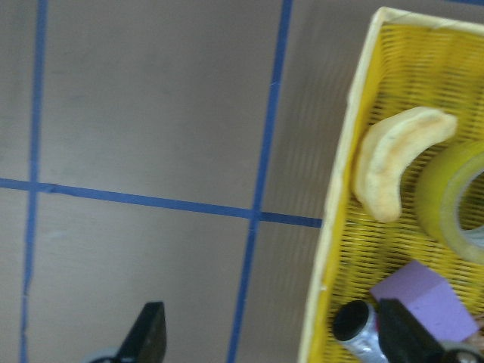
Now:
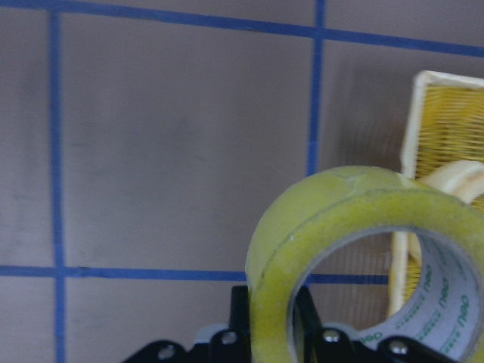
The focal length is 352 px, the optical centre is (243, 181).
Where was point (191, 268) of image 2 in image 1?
[152, 195]
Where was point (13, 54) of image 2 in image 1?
out of view
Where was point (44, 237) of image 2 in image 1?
[24, 156]
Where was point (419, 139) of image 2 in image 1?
[380, 84]
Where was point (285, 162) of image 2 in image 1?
[243, 100]
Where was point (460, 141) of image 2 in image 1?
[426, 89]
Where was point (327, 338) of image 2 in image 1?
on the gripper
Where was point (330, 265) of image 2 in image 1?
[283, 204]
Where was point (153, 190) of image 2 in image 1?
[119, 120]
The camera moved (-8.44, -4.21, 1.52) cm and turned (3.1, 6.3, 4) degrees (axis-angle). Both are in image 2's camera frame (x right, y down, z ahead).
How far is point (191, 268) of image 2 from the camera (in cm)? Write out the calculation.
In image 1: (152, 195)
Lens distortion: small
Corrected for the turn = (152, 195) rotated by (-3.1, -6.3, -4) degrees = (111, 223)
Shift in x = 111 − 191 = -80 px
Pixels from centre = 111 − 243 = -132 px
Depth = (focal length × move right − pixels from centre × move ahead) ÷ shift = (352 × (-8.44) − (-132) × 1.52) ÷ (-80) = (-2970.88 − (-200.64)) ÷ (-80) = -2770.24 ÷ (-80) = 34.6 cm
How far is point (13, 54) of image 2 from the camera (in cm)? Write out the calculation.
In image 1: out of view, so can't triangulate
Depth ≈ 30.4 cm
